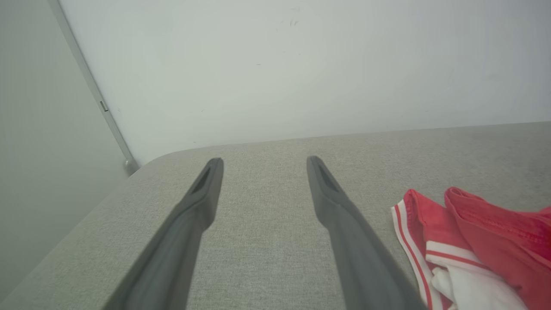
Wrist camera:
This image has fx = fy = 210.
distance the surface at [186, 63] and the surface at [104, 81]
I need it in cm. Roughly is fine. 31
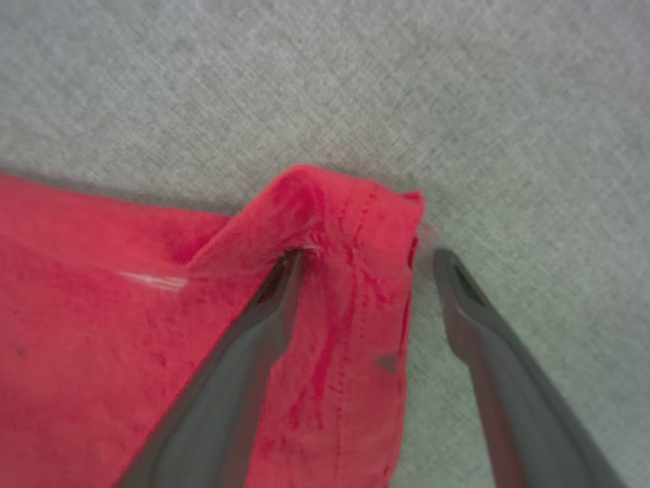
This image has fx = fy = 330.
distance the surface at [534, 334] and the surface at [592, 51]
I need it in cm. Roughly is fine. 9
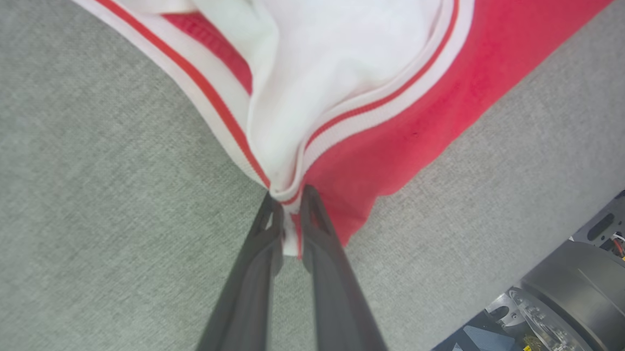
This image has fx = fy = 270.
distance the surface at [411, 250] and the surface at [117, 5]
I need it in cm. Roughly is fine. 17
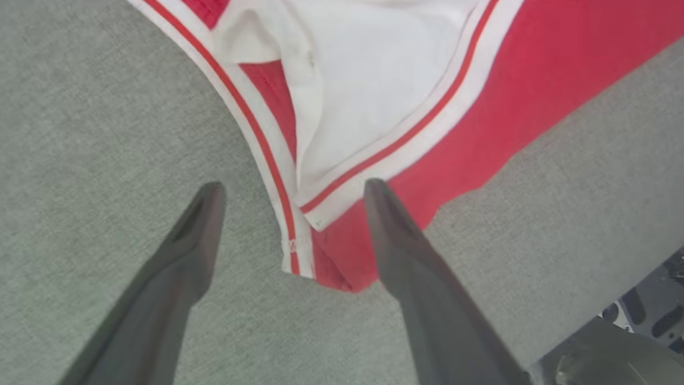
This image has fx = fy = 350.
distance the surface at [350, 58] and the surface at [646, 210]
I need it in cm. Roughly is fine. 20
